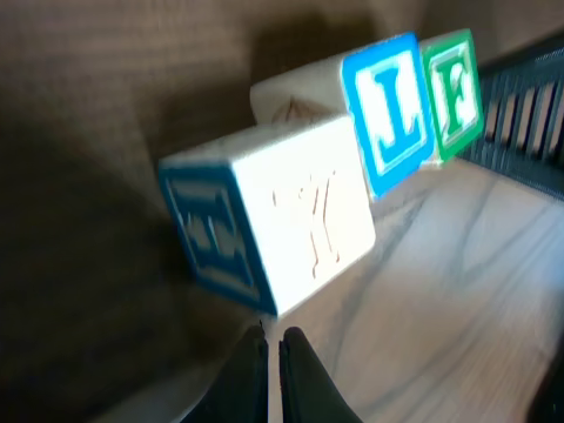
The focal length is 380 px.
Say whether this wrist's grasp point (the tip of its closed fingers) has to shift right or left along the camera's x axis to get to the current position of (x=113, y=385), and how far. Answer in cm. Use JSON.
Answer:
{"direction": "left", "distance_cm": 3.2}

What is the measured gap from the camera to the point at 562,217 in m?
0.29

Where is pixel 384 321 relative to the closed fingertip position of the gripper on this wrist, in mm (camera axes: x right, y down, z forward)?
(41, 7, 47)

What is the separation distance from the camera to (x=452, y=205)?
172 millimetres

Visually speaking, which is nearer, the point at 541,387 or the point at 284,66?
the point at 284,66

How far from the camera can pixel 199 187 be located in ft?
0.23

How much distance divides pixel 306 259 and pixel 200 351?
0.134ft

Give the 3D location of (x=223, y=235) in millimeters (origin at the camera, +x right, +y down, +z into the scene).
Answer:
(-11, 4, 69)

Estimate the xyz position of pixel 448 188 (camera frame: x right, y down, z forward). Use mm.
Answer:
(73, -10, 169)

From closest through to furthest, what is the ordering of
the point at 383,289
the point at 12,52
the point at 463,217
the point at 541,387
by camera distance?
the point at 12,52, the point at 383,289, the point at 463,217, the point at 541,387

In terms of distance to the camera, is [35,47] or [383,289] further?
[383,289]

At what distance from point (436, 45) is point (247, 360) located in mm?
87

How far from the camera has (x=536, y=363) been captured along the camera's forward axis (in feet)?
0.89

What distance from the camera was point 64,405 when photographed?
0.07 metres

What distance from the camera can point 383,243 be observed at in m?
0.14

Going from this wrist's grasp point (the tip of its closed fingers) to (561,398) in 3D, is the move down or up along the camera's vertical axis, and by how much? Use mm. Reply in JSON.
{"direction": "down", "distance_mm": 104}

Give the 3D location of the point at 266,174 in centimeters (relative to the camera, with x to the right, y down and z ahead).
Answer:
(-0.3, -0.6, 6.3)

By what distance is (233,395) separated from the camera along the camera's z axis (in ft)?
0.20

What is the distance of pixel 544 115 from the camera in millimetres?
124

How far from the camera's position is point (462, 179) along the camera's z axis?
177 millimetres

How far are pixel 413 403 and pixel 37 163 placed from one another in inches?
6.39

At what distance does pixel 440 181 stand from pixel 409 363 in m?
0.08

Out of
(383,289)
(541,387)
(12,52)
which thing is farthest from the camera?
(541,387)

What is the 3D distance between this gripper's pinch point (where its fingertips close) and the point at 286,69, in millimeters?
73

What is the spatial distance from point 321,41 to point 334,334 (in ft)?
0.30

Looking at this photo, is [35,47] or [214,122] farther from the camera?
[214,122]
